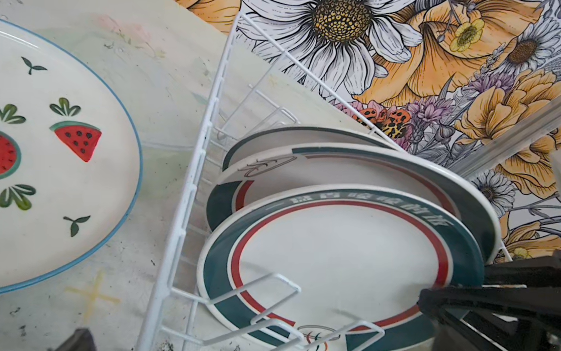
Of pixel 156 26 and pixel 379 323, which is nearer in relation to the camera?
pixel 379 323

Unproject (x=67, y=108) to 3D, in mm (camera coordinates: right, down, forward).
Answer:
(-173, -51, 267)

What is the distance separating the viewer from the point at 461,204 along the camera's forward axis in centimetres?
19.7

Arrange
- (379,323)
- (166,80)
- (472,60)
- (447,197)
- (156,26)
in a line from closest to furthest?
1. (447,197)
2. (379,323)
3. (166,80)
4. (156,26)
5. (472,60)

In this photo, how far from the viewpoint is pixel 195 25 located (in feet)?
1.65

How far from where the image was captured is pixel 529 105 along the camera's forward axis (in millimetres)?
819

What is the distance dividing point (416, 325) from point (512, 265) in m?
0.07

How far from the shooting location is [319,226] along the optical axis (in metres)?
0.21

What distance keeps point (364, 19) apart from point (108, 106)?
1.551 ft

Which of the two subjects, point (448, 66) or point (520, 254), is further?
point (520, 254)

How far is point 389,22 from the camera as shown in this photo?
60.7cm

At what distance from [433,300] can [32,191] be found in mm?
270

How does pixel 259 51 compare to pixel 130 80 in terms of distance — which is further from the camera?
pixel 259 51

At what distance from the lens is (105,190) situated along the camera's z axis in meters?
0.25

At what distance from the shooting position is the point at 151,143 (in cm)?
32.1

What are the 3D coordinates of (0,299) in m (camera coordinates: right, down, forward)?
(-0.156, 0.064, 0.186)

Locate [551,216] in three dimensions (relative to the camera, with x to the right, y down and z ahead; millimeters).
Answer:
(596, 82, 787)

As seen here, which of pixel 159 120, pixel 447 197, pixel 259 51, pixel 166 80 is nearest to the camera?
pixel 447 197

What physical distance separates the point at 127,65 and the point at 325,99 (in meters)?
0.44

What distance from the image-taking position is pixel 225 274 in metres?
0.22

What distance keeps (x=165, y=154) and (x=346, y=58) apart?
44.4cm

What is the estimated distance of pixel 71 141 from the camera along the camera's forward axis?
0.25m

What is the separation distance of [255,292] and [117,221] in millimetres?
106
